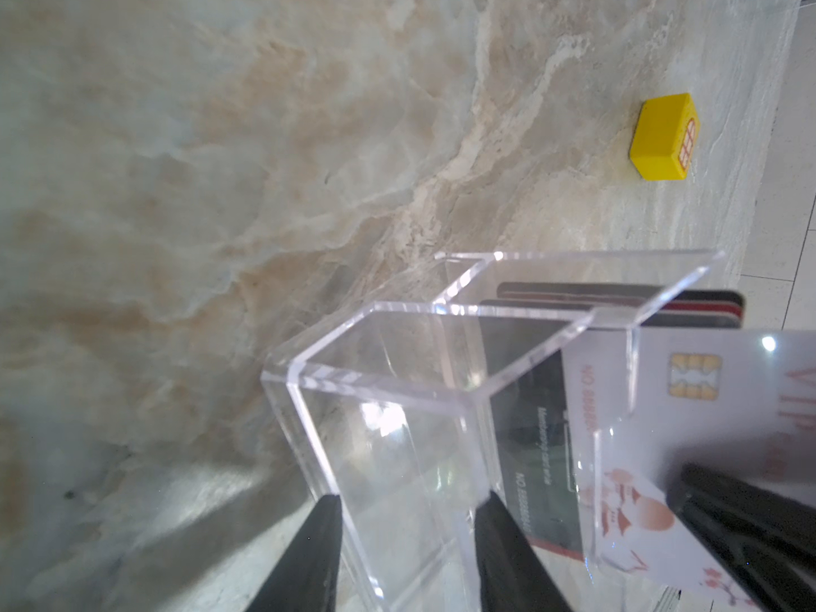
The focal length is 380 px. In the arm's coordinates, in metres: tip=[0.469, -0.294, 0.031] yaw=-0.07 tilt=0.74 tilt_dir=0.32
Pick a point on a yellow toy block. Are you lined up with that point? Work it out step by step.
Yellow toy block: at (665, 136)
Where the gripper would land if it went straight down: (357, 472)
Gap right in the picture ≈ 0.181 m
Gap up in the picture ≈ 0.104 m
Picture right, in the arm's axes = (cos(yaw), sin(yaw)) = (cos(-0.07), sin(-0.07)) = (0.998, -0.070)
Picture up, in the arm's axes = (-sin(yaw), cos(yaw)) = (0.070, 0.998)
Move = gap right × picture right + gap up × picture up = 0.181 × (0.998, -0.070) + 0.104 × (0.070, 0.998) = (0.188, 0.091) m
New position = tip + move = (0.469, -0.294) + (0.188, 0.091) = (0.657, -0.203) m
Length of the move = √(0.188² + 0.091²) = 0.209 m
Lined up (within 0.02 m)? 0.209 ≥ 0.02, so no
